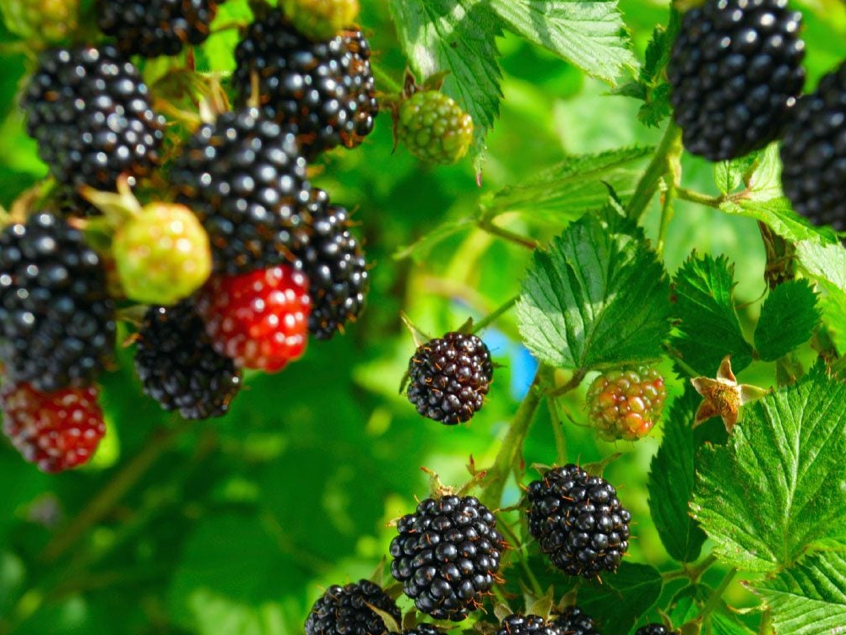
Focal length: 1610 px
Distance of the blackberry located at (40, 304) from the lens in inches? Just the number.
8.7

